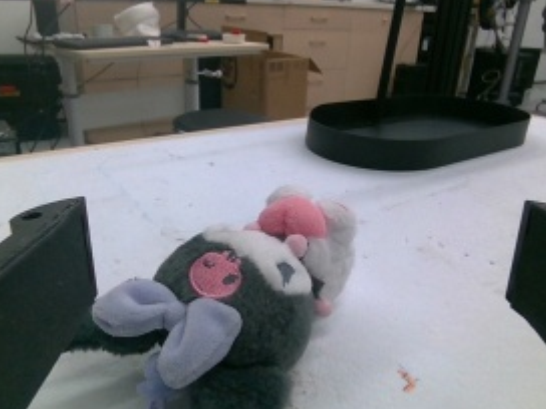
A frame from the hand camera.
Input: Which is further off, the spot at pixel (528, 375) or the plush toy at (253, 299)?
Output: the spot at pixel (528, 375)
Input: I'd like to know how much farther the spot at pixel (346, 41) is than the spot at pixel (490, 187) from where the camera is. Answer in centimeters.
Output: 253.7 centimeters
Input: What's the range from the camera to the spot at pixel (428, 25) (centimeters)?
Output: 304.6 centimeters
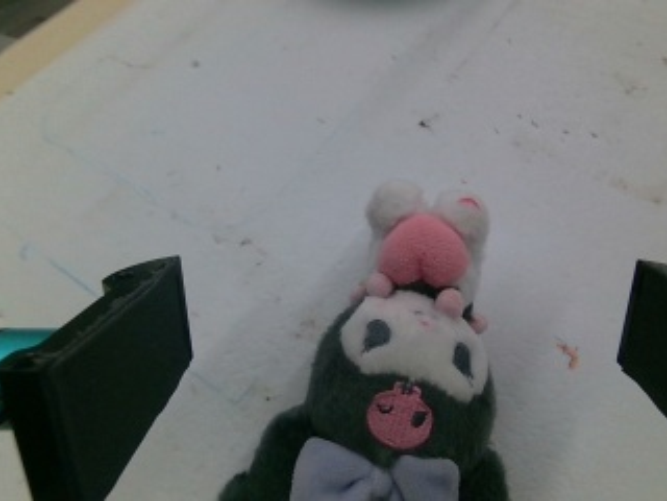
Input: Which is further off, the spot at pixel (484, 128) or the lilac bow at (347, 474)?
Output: the spot at pixel (484, 128)
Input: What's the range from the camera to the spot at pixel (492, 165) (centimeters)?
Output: 22.7 centimeters
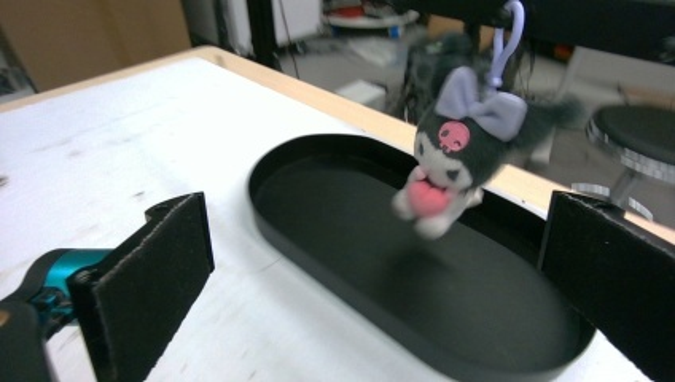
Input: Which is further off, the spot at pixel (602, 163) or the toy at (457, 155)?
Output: the spot at pixel (602, 163)
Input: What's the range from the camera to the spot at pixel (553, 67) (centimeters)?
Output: 248.1 centimeters
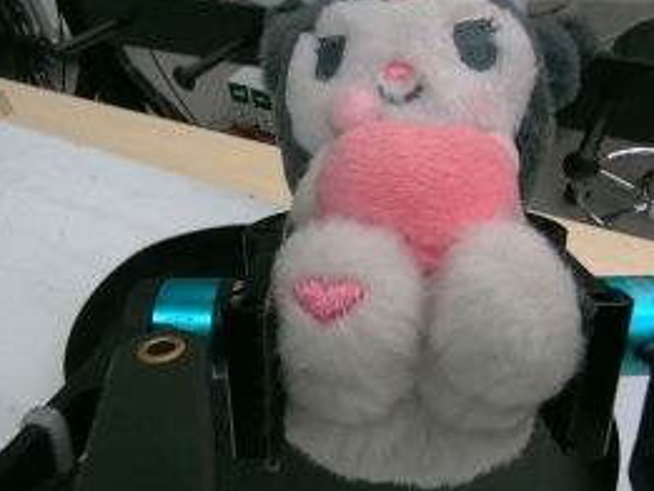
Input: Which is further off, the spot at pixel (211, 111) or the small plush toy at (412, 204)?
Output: the spot at pixel (211, 111)
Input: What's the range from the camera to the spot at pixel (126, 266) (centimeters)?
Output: 34.9 centimeters
